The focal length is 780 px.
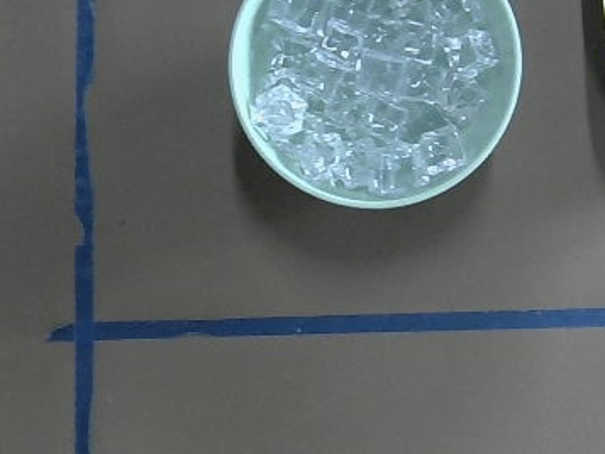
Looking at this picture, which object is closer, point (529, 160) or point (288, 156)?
point (288, 156)

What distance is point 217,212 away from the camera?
41.9cm

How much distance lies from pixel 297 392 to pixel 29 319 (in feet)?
0.480

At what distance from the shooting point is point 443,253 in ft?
1.349

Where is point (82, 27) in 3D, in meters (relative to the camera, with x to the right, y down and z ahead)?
(-0.118, -0.107, 0.427)

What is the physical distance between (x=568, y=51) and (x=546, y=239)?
102 millimetres

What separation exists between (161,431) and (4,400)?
0.277 ft

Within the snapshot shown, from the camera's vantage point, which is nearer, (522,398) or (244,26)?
(244,26)

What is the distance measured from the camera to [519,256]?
1.341ft

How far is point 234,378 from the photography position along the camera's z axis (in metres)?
0.415

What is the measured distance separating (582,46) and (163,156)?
0.231 meters

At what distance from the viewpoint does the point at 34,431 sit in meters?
0.421

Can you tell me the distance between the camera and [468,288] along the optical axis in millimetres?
410

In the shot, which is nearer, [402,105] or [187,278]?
[402,105]

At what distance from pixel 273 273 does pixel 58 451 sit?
0.146 metres

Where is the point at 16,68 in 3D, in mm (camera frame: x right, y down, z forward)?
(-153, -85, 429)

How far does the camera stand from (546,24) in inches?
16.25

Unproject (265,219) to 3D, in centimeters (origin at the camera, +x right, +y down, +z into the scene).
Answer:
(-2.0, -0.4, 41.8)

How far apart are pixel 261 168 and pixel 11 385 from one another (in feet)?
0.572

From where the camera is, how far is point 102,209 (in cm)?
42.3

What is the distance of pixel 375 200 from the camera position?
362mm
